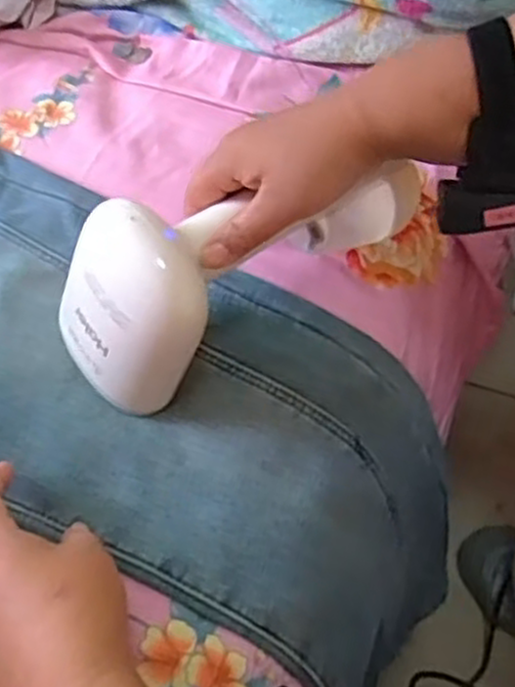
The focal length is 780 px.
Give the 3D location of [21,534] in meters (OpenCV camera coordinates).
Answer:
(-0.113, 0.089, 0.375)

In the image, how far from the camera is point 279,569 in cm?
44.7

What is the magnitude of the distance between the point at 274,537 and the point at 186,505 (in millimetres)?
53

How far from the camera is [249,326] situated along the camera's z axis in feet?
1.685

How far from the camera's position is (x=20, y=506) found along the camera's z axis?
1.464 feet

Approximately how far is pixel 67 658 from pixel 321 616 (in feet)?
0.573

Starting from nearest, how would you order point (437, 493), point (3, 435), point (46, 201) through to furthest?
1. point (3, 435)
2. point (46, 201)
3. point (437, 493)

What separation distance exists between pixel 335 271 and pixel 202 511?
196 mm

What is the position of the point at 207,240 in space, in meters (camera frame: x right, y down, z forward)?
(-0.029, -0.059, 0.437)

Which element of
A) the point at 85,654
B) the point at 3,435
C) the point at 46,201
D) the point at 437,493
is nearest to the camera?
the point at 85,654

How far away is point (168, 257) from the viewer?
418 mm

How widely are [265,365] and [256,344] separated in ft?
0.052

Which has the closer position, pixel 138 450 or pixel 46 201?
pixel 138 450

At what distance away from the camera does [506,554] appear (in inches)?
36.05

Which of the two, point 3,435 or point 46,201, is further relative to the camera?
point 46,201

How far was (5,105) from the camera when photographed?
0.629 meters

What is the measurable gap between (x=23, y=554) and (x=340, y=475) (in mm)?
198

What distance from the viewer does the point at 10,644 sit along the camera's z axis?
1.134 ft

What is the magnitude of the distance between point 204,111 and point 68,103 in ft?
0.380

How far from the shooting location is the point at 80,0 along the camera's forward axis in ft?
2.266

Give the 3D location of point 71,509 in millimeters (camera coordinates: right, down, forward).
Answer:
(-106, 92, 449)

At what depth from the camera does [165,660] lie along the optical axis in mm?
415
